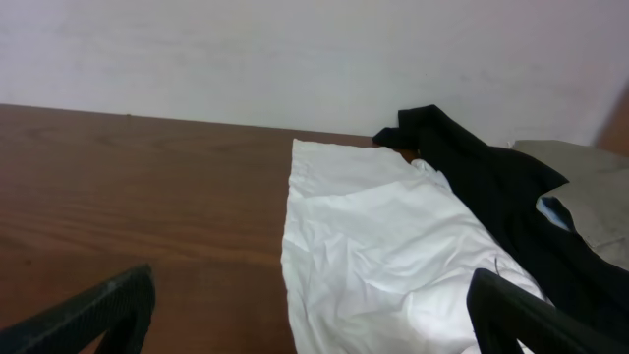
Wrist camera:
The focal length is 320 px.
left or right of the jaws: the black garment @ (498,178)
right
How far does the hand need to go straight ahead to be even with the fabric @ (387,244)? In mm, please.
219 mm
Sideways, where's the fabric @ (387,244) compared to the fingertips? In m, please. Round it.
right: 0.08 m
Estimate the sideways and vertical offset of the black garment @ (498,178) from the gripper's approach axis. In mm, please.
right: 246 mm / down: 106 mm
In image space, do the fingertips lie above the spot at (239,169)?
no
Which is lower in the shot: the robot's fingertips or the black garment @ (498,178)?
the robot's fingertips
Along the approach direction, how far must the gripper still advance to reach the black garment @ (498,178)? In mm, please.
310 mm
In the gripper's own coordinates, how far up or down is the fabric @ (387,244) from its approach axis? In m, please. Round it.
down: 0.15 m
